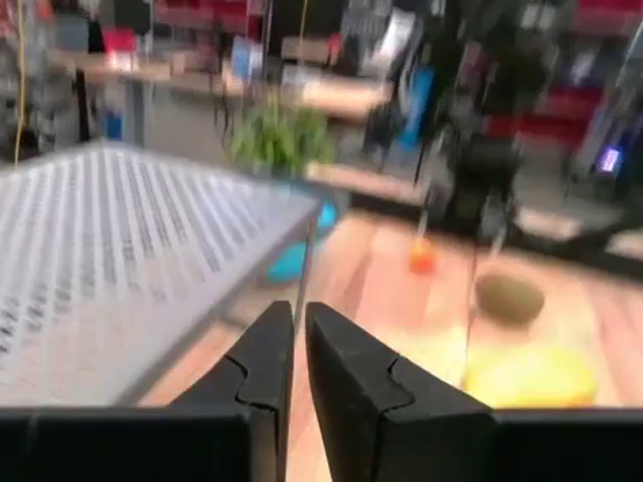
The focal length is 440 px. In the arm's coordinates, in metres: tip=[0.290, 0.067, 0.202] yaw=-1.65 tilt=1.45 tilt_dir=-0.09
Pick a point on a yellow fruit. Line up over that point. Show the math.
Yellow fruit: at (537, 375)
Spot straight below the gripper: below the image
Offset right in the image ≈ 0.235 m
Offset up in the image ≈ 0.183 m
Image right, in the arm's axes = (cos(yaw), sin(yaw)) = (cos(-1.65), sin(-1.65)) = (-0.079, -0.997)
Image up, in the arm's axes = (-sin(yaw), cos(yaw)) = (0.997, -0.079)
Move = offset right × image right + offset up × image up = 0.235 × (-0.079, -0.997) + 0.183 × (0.997, -0.079) = (0.164, -0.249) m
Goal = tip + move = (0.290, 0.067) + (0.164, -0.249) = (0.454, -0.182) m
Distance to move = √(0.164² + (-0.249)²) = 0.298 m
Lined up already (within 0.02 m)? 0.298 ≥ 0.02, so no
